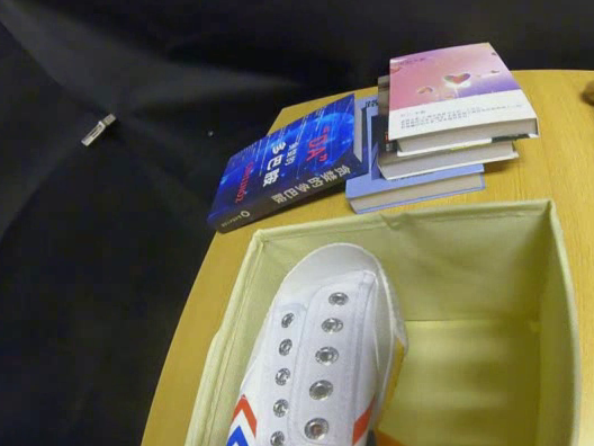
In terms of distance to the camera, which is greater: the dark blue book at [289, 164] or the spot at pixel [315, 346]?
The more distant is the dark blue book at [289, 164].
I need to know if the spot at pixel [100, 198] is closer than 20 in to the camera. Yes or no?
no
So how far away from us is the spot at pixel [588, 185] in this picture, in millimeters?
Close to 321 mm.
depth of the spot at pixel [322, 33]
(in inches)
24.8 in from the camera.
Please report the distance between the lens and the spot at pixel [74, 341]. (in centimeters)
Roughly 69.6 cm.
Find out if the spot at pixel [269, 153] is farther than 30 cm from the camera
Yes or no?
yes
